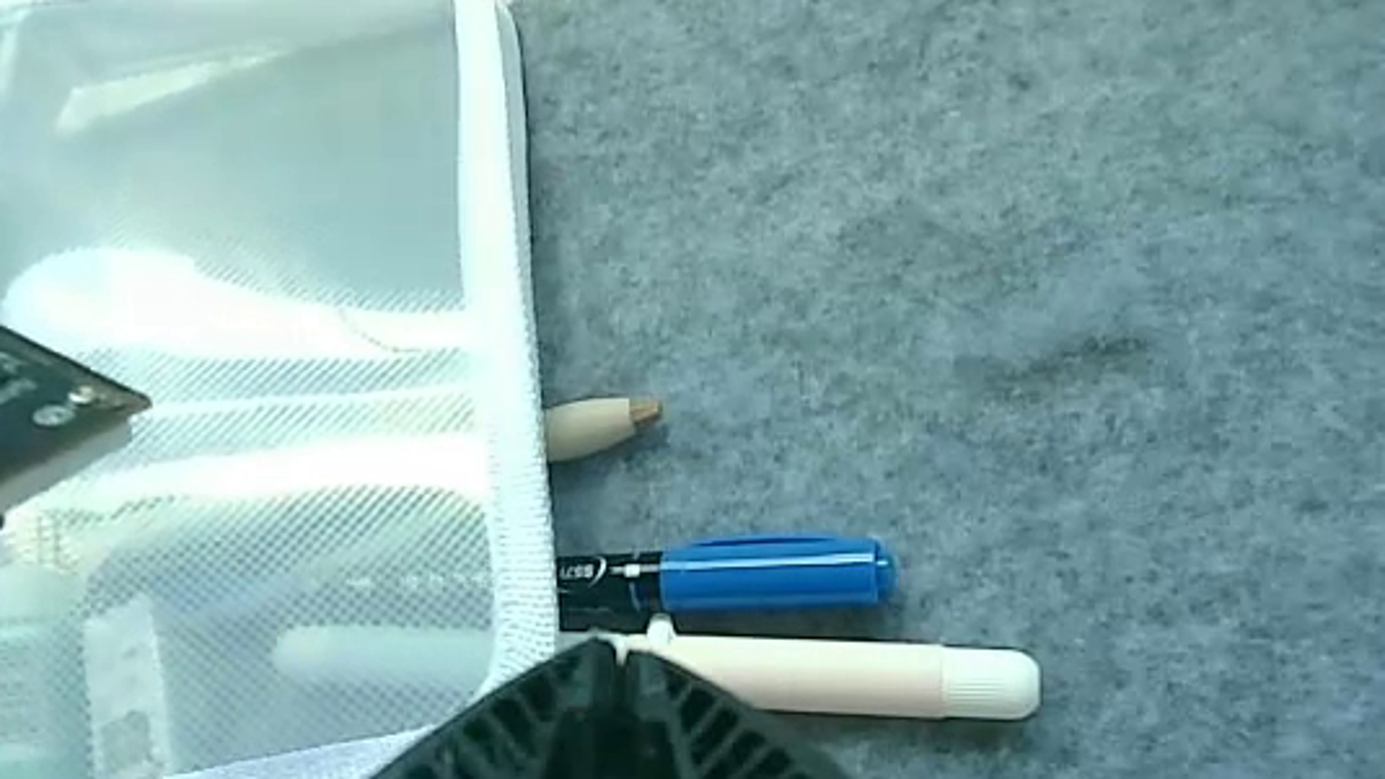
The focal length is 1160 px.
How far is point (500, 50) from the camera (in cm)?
26.7
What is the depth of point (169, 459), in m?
0.255
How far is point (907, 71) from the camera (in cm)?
25.2
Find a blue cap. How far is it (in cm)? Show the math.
Position in the image: (764, 570)
Endpoints: (661, 573), (894, 573)
Size in the image = 894 - 661 = 233 px
Physical size ~ 4.0 cm
Distance from the camera = focal length * physical size / size in the image = 1160 * 4.0 / 233 = 19.9 cm
